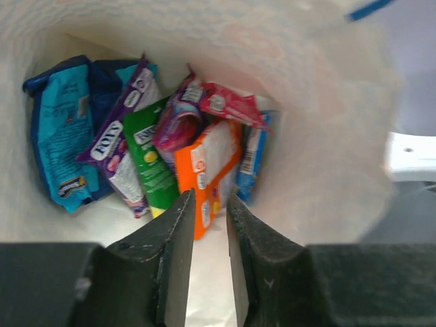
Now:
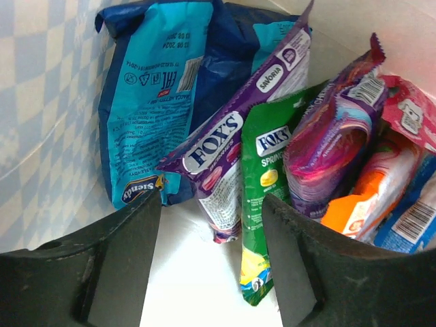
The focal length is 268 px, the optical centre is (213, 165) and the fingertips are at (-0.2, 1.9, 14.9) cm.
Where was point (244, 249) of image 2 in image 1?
[152, 209]
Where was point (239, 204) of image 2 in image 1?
[139, 180]
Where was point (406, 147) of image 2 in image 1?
[220, 120]
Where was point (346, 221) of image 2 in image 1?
[191, 163]
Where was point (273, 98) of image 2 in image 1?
[138, 109]
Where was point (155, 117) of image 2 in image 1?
[68, 136]
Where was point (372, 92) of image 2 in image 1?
[196, 94]
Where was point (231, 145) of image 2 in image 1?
[120, 141]
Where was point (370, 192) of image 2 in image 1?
[197, 143]
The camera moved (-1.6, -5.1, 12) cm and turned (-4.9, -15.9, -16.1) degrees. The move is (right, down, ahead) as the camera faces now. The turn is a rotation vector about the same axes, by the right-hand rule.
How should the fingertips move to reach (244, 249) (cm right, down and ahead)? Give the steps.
Match in image 1: (152, 209)
Lens distortion: small
Without the rotation = (152, 209) rotated by (4.9, 15.9, 16.1) degrees = (220, 177)
Disparity in y = 177 - 249 = -72 px
Pixels from centre = 177 - 165 = 12 px
Depth = (focal length * move down - pixels from centre * move ahead) / disparity = (268 * (-5.1) - 12 * 12) / (-72) = (-1366.8 - 144) / (-72) = -1510.8 / (-72) = 21.0 cm
Right of the camera = (x - centre x) * depth / focal length = (244 - 213) * 21.0 / 268 = 2.4 cm
Down from the camera = (y - centre y) * depth / focal length = (249 - 165) * 21.0 / 268 = 6.6 cm
Offset = (right, down, depth) - fingertips = (2.4, 6.6, 21.0) - (-0.2, 1.9, 14.9) = (2.6, 4.7, 6.1) cm
Is that point where the fingertips would close? no
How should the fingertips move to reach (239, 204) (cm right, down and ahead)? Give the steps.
Match in image 1: (139, 180)
Lens distortion: small
Without the rotation = (139, 180) rotated by (4.9, 15.9, 16.1) degrees = (216, 147)
Disparity in y = 147 - 204 = -57 px
Pixels from centre = 147 - 165 = -18 px
Depth = (focal length * move down - pixels from centre * move ahead) / disparity = (268 * (-5.1) - (-18) * 12) / (-57) = (-1366.8 - (-216)) / (-57) = -1150.8 / (-57) = 20.2 cm
Right of the camera = (x - centre x) * depth / focal length = (239 - 213) * 20.2 / 268 = 2.0 cm
Down from the camera = (y - centre y) * depth / focal length = (204 - 165) * 20.2 / 268 = 2.9 cm
Offset = (right, down, depth) - fingertips = (2.0, 2.9, 20.2) - (-0.2, 1.9, 14.9) = (2.2, 1.0, 5.3) cm
Is that point where the fingertips would close? no
